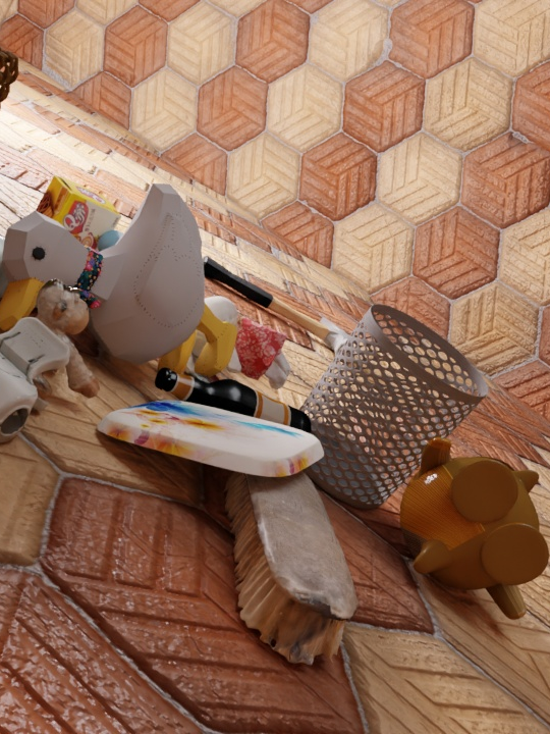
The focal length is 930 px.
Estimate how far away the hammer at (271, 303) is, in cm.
176.3
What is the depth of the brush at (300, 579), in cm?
77.6
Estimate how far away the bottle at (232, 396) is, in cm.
100.3
